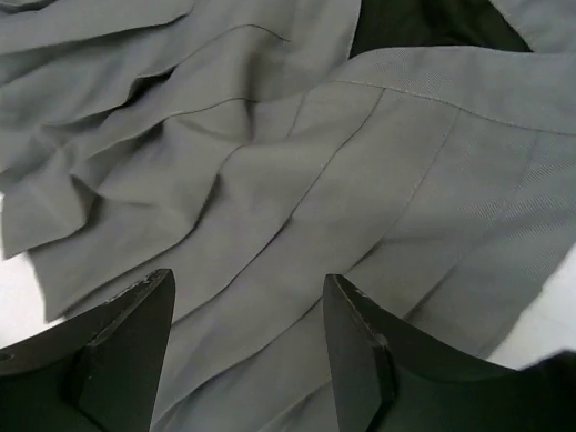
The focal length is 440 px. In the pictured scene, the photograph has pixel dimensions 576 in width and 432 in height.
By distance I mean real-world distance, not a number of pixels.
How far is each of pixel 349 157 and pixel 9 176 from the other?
30.1 centimetres

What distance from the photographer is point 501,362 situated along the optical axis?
0.813ft

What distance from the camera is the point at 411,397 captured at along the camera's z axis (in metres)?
0.062

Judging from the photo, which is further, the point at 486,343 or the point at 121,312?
the point at 486,343

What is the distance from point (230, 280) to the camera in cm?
29.0

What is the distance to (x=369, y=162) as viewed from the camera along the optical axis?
25.6 centimetres

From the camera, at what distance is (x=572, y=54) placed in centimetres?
22.8

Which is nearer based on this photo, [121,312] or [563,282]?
[121,312]

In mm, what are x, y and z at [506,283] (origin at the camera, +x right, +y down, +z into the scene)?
(122, 38, 246)

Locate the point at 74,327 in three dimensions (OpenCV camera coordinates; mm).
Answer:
(-47, 24, 91)

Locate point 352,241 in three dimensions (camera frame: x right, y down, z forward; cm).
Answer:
(3.8, 1.6, 26.3)

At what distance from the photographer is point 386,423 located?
0.074m

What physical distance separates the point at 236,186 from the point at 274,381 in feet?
0.425

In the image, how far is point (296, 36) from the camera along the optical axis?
282mm

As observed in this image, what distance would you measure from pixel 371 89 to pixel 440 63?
40 mm

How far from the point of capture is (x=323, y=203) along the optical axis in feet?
0.874

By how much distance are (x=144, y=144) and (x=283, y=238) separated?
4.93 inches

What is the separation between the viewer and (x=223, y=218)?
29.9cm

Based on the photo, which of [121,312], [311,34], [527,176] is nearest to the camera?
[121,312]

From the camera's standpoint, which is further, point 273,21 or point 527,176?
point 273,21

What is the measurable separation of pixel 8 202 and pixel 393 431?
39.3 cm

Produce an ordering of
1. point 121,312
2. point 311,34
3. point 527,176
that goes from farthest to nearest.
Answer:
point 311,34
point 527,176
point 121,312

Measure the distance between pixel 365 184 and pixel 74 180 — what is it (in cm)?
21.9
